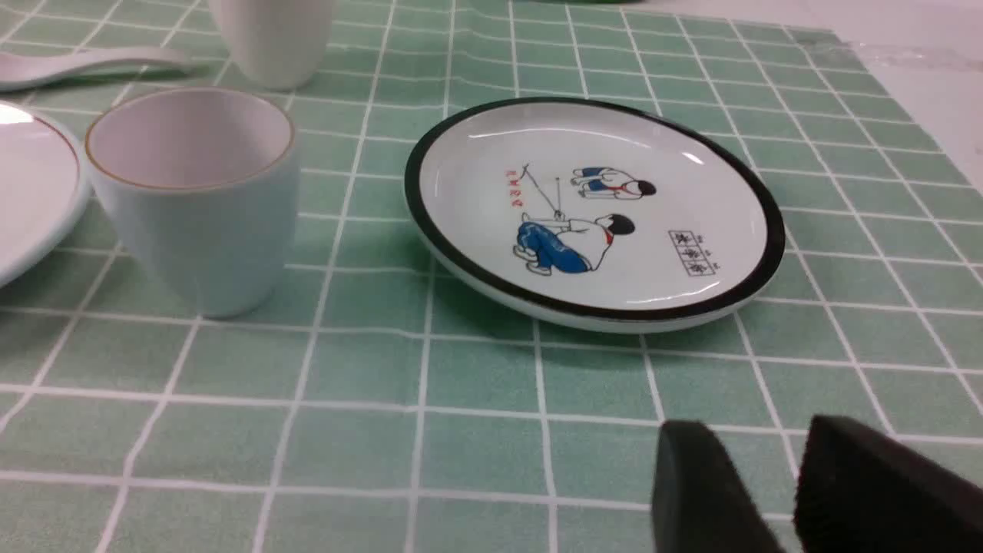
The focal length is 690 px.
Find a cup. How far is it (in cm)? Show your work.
Location: (193, 162)
Edges: (191, 87), (191, 304)
Size in pixels = 304 - 87 = 217 px
Actual size ~ 8.8 cm
Distance from the camera = focal length * actual size / size in pixels = 690 * 8.8 / 217 = 28.0 cm
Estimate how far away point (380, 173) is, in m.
0.390
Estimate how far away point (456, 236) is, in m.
0.340
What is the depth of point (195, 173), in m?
0.300
